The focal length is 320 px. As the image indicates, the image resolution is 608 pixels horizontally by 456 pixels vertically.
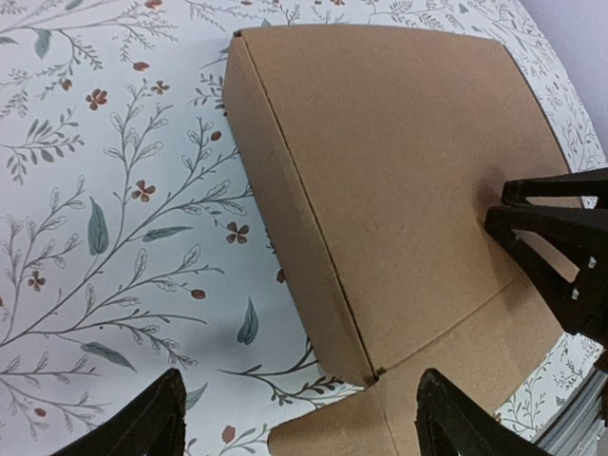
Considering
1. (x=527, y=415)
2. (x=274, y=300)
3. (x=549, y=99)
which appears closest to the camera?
(x=274, y=300)

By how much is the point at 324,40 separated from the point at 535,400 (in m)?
0.35

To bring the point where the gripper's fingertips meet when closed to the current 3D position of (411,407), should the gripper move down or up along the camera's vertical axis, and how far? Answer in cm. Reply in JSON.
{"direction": "down", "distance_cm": 2.8}

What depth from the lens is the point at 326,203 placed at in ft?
0.45

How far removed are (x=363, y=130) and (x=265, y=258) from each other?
9.1 cm

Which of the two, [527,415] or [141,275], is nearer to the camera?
[141,275]

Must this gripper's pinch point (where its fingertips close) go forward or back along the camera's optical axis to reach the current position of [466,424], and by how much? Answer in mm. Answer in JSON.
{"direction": "back", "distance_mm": 33}

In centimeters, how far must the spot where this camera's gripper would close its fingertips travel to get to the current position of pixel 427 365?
6.9

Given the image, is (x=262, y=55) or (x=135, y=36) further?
(x=135, y=36)

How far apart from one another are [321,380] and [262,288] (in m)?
0.07

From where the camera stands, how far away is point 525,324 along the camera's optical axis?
15.1 cm

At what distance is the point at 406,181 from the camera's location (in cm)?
15.1

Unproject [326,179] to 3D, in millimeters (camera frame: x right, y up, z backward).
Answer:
(11, 19, -139)

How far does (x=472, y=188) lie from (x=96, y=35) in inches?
11.32

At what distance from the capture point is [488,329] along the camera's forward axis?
0.469ft

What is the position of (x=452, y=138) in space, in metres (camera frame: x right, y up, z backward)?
(0.088, 0.049, -0.170)

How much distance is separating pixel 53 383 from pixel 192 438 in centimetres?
8.8

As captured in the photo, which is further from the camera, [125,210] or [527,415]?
[527,415]

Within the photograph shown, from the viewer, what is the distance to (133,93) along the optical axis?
0.19m

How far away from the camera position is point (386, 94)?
6.41 inches

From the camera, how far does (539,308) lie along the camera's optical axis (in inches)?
6.22

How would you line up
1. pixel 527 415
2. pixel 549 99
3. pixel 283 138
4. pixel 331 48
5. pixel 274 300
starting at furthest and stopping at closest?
1. pixel 549 99
2. pixel 527 415
3. pixel 274 300
4. pixel 331 48
5. pixel 283 138

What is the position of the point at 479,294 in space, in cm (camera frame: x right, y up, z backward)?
(9.2, -3.7, -14.7)

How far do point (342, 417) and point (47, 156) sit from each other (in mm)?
224

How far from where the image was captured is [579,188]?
0.424ft

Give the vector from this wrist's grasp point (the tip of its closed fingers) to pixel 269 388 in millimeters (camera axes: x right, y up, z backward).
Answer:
(-19, -43, -78)

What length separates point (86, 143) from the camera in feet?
0.56
